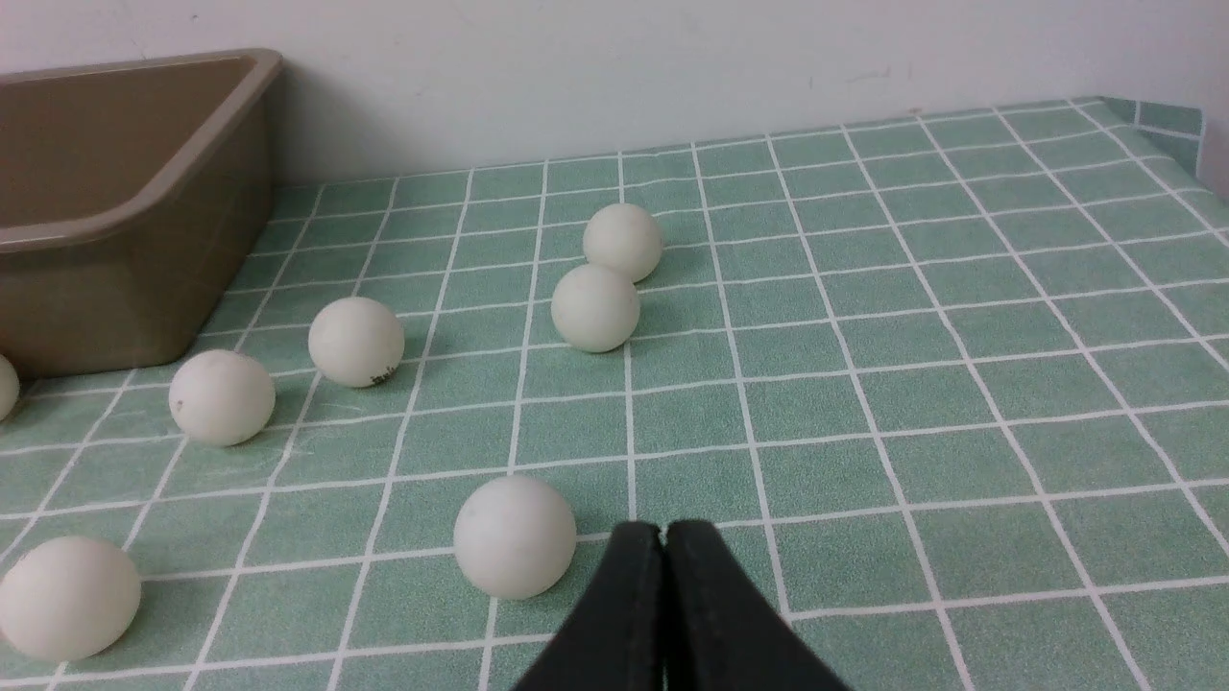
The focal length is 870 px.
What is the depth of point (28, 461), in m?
0.382
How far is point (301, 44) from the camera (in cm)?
53.0
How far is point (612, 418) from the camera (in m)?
0.365
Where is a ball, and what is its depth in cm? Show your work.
Pixel: (514, 531)
Edges: (515, 475), (515, 598)
Span in the image = 598 - 475 = 123 px
Physical span: about 4.0 cm
Distance = focal length * physical span / span in the image = 870 * 4.0 / 123 = 28.3 cm
